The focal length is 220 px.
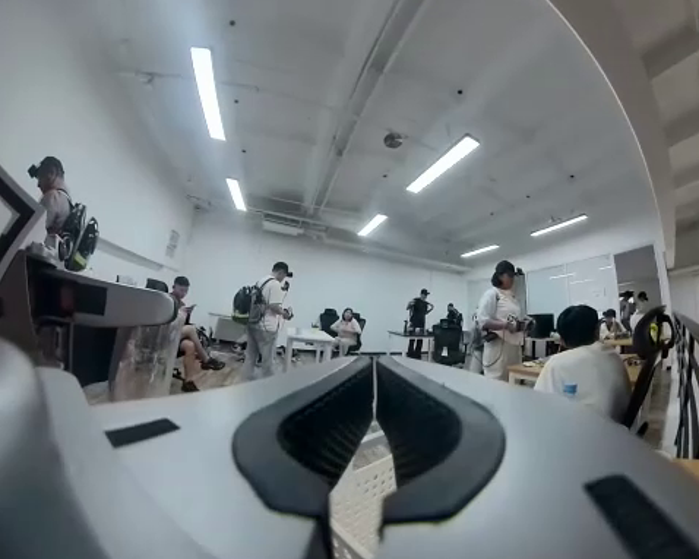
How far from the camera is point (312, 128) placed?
2608mm

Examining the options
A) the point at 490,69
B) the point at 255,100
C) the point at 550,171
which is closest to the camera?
the point at 490,69

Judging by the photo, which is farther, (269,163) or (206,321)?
(206,321)

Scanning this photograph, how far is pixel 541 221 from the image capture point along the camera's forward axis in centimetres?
432.2

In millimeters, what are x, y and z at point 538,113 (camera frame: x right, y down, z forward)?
(2424, -2089, 1729)

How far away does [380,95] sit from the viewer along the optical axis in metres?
2.099

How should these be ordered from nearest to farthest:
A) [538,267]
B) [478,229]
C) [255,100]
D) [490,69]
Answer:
[490,69]
[255,100]
[538,267]
[478,229]

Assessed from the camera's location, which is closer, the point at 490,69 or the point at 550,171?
the point at 490,69

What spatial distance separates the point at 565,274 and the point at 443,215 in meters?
3.235

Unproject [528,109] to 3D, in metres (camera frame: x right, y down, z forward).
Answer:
(2.245, -2.110, 1.733)

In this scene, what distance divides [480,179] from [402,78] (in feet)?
8.164

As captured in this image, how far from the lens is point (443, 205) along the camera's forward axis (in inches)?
180.18

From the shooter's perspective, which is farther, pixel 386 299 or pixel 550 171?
pixel 386 299

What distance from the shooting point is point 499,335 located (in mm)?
1633

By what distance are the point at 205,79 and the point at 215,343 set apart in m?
4.961

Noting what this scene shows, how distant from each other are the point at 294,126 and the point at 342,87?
962 millimetres

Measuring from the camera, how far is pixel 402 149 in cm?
302.8

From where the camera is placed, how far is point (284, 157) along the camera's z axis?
129.12 inches

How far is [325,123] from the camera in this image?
8.222ft

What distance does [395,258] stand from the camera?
19.869ft

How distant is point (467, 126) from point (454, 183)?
1456 mm

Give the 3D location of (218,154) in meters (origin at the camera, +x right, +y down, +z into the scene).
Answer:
(-2.347, -2.083, 3.224)

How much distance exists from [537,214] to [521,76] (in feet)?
13.013
